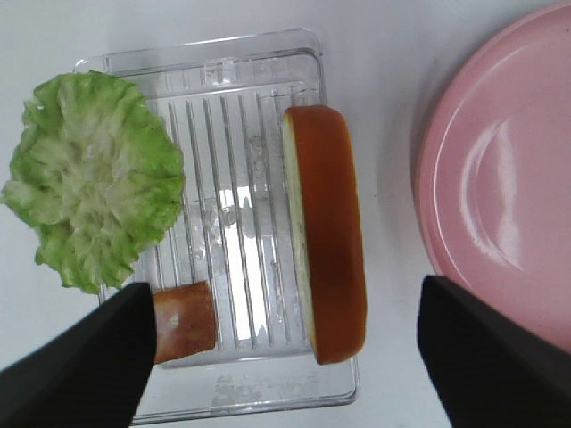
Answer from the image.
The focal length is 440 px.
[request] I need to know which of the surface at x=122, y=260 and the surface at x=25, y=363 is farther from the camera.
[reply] surface at x=122, y=260
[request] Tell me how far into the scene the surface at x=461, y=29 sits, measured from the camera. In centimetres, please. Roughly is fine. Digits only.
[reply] 27
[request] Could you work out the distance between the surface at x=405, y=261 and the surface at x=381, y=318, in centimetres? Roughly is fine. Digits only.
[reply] 4
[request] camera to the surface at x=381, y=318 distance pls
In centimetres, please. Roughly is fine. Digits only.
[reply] 28
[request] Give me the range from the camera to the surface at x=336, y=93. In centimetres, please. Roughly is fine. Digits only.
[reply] 27
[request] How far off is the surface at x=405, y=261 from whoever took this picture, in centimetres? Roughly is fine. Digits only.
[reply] 28
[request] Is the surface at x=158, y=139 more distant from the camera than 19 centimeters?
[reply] yes
